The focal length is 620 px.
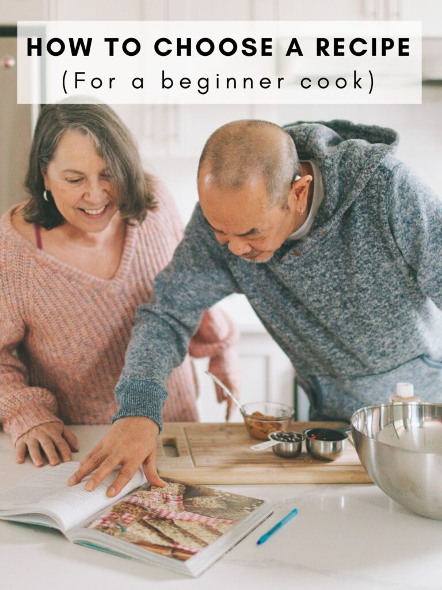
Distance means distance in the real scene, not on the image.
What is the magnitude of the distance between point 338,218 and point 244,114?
6.00 ft

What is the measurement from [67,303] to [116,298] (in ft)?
0.37

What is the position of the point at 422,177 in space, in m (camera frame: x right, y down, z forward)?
(0.99, -0.58, 3.04)

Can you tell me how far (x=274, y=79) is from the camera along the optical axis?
2865mm

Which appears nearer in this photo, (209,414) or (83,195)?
(83,195)

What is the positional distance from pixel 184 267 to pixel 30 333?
39 centimetres

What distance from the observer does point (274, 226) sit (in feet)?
3.82

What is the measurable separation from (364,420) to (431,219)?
40cm

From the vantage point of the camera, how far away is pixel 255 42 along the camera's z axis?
9.35 feet

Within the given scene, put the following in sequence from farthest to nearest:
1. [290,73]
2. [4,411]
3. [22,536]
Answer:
[290,73]
[4,411]
[22,536]

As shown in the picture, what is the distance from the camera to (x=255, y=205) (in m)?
1.12

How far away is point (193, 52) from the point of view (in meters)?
2.88

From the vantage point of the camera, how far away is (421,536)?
0.91 m

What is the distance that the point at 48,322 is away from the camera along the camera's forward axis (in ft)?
4.64

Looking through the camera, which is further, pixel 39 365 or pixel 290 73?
pixel 290 73

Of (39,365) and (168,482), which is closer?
(168,482)

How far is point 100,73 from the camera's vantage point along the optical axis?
289 centimetres

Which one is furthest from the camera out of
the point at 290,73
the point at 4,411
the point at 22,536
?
the point at 290,73

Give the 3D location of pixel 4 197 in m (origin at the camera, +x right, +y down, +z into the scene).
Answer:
(-0.96, -0.43, 2.75)

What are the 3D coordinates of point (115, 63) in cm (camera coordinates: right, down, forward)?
(-49, -107, 288)

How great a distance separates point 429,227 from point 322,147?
0.27 metres

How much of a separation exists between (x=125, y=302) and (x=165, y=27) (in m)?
1.82

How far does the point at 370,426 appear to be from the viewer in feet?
3.56
